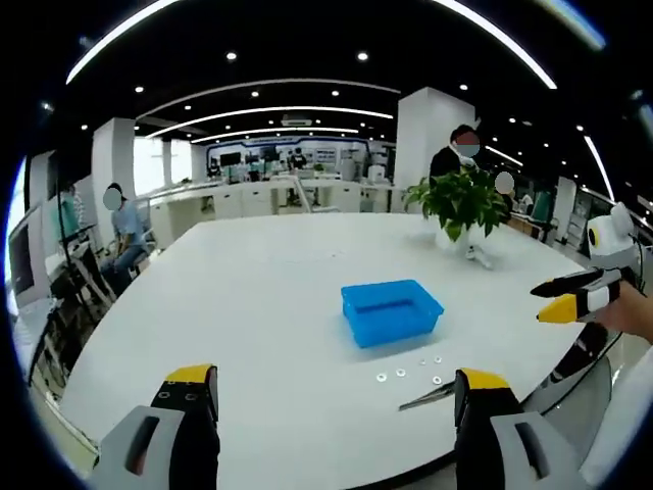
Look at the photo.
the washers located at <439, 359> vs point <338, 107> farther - point <338, 107>
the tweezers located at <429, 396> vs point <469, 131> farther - point <469, 131>
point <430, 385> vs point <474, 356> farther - point <474, 356>
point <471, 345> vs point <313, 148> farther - point <313, 148>
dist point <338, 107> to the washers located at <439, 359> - 498.8 centimetres
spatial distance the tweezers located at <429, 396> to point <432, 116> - 332.0 centimetres
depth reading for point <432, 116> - 232.8 centimetres
